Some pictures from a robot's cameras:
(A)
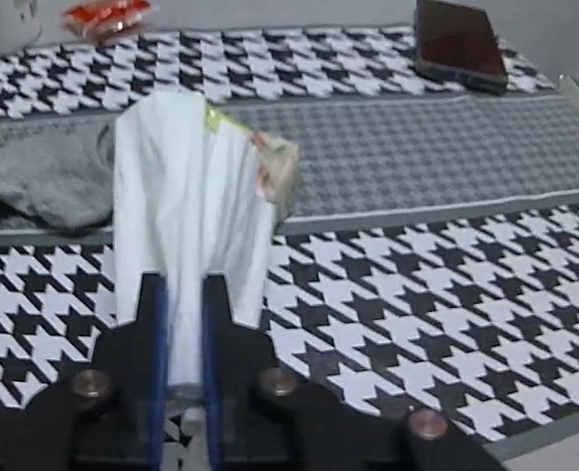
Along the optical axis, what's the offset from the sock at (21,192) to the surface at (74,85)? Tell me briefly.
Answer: 10.0 cm farther.
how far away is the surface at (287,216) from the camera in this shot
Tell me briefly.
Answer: It's roughly 24.2 cm from the lens.
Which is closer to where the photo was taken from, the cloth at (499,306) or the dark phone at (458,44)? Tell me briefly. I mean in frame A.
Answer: The cloth.
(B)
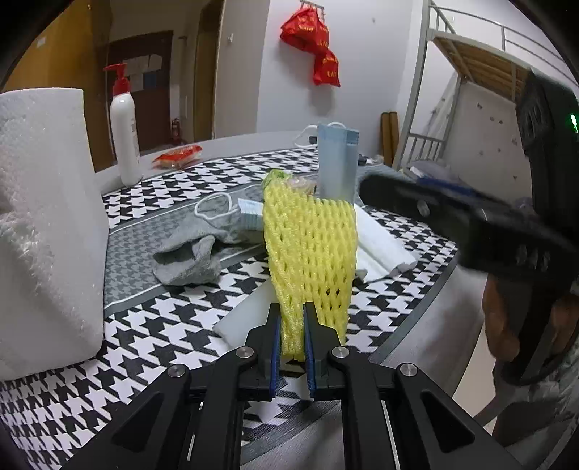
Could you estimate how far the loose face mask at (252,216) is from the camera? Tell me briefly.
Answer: Estimated at 17.1 cm.
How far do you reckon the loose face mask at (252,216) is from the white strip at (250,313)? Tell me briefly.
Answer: It comes to 7.6 cm.
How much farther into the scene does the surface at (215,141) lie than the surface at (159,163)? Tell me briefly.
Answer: The gap is 12.7 cm.
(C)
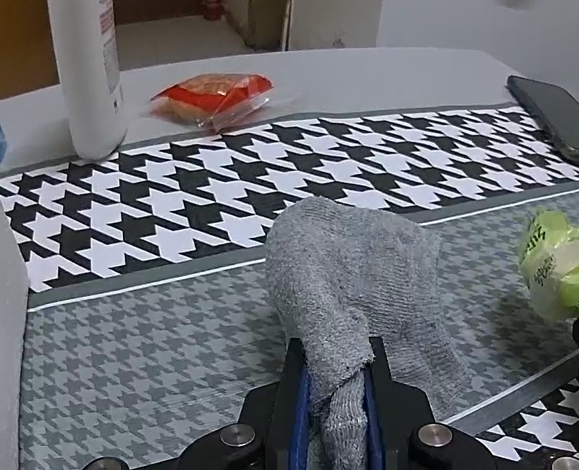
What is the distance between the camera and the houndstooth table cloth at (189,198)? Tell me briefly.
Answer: Its depth is about 24.4 cm.
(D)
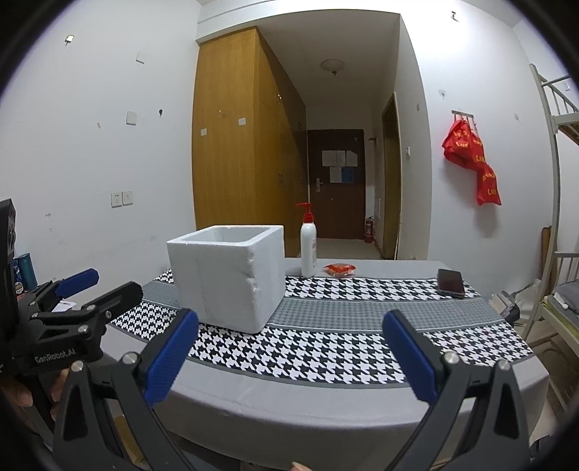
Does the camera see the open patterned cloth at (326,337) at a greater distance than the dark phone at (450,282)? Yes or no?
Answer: no
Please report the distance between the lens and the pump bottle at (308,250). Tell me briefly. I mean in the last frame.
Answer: 58.4 cm from the camera.
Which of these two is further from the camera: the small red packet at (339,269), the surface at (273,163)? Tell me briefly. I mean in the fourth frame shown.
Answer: My answer is the surface at (273,163).
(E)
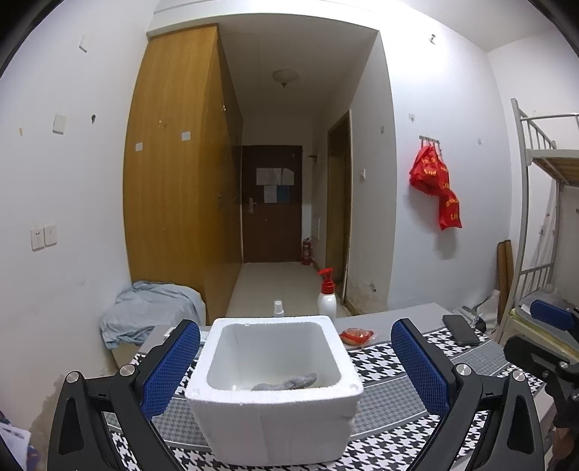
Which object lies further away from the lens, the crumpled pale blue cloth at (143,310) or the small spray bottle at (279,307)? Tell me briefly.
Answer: Probably the crumpled pale blue cloth.
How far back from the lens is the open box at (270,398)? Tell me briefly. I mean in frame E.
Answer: It's about 17.6 cm away.
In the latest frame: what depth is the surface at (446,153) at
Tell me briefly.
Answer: Somewhere near 138.7 cm.
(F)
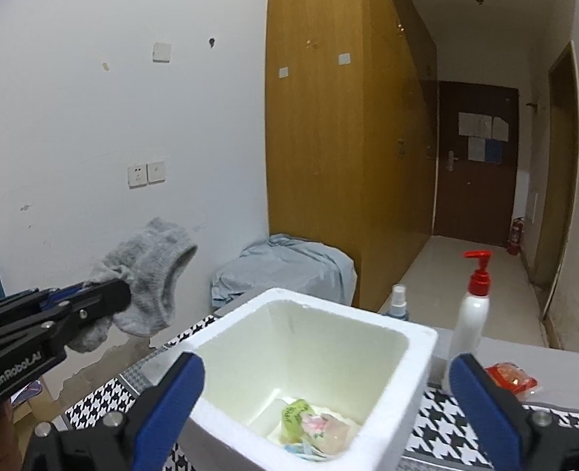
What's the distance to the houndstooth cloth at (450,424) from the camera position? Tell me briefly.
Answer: Looks like 26.8 cm.
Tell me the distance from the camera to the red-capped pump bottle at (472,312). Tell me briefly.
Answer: Depth: 28.8 cm.
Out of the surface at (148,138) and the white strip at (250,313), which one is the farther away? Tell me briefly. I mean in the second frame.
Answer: Looks like the surface at (148,138).
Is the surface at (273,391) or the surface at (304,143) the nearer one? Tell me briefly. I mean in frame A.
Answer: The surface at (273,391) is nearer.
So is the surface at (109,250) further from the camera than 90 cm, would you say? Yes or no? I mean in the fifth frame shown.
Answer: yes
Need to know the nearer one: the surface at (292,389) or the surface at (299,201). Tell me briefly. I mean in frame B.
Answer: That's the surface at (292,389).
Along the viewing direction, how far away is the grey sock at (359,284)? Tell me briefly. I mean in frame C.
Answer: Depth: 13.3 cm.
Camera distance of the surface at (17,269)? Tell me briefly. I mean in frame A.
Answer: Depth: 20.7 cm.
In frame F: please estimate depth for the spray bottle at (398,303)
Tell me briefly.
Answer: Around 37.5 cm.
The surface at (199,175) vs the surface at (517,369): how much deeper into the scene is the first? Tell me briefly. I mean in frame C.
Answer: Estimated 9.8 cm.
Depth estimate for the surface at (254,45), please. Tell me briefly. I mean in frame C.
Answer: Roughly 265.9 cm.
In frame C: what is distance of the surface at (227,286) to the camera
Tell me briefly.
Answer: The camera is 19.7 cm from the surface at (227,286).
